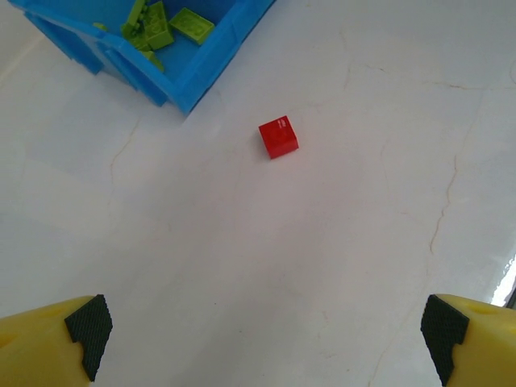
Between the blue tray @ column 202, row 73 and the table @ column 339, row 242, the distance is 9.1 inches.
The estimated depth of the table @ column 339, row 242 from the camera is 11.4 inches.
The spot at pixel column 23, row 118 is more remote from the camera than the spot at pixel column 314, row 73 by 3.7 inches.
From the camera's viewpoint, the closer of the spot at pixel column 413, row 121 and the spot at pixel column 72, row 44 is the spot at pixel column 413, row 121.
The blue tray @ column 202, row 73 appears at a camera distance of 13.7 inches.
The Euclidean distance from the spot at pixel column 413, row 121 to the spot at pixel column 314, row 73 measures 4.8 inches.
